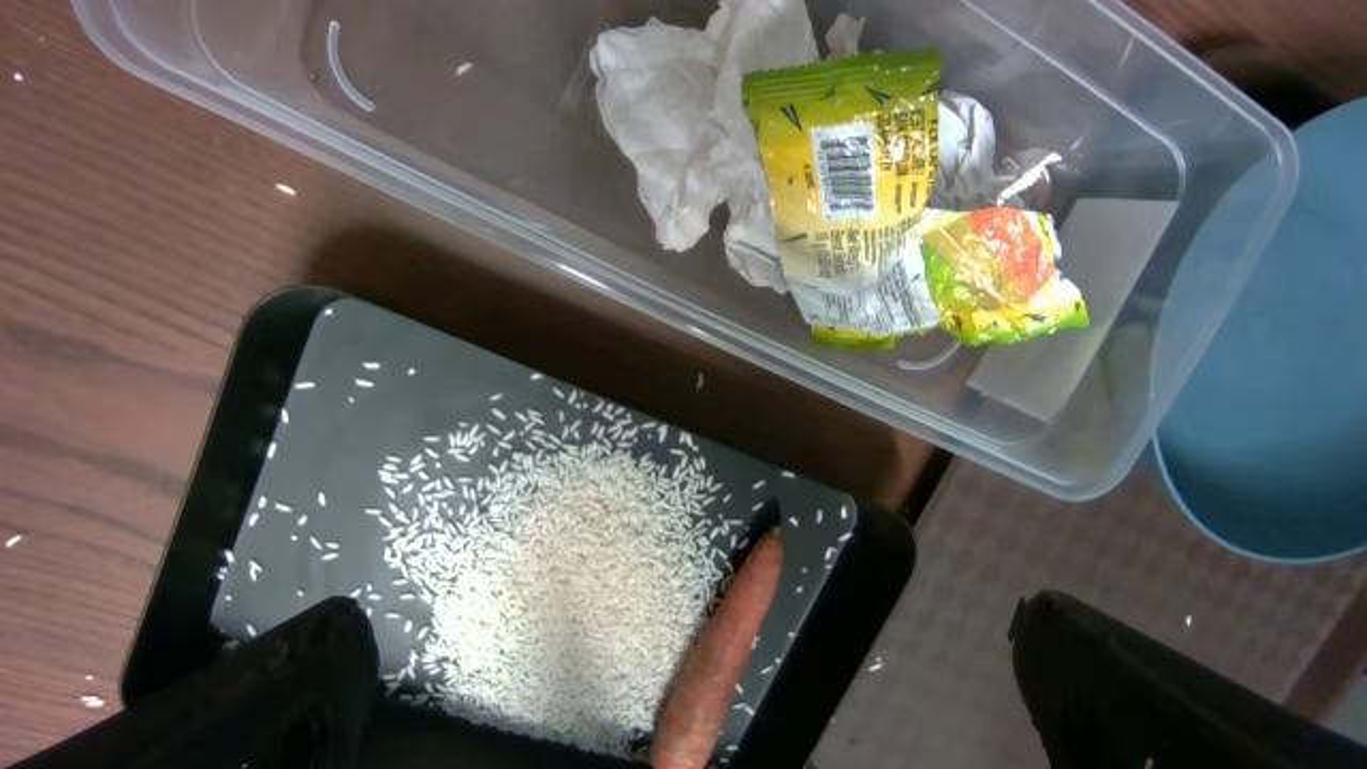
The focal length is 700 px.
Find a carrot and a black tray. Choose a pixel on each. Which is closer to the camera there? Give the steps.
Carrot: pixel (714, 665), depth ≈ 31.1 cm
Black tray: pixel (315, 330), depth ≈ 26.6 cm
Compare the depths: 26.6 < 31.1
Closer: black tray
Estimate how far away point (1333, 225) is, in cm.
33.0
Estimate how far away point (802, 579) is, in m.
0.329
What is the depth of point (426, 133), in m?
0.257
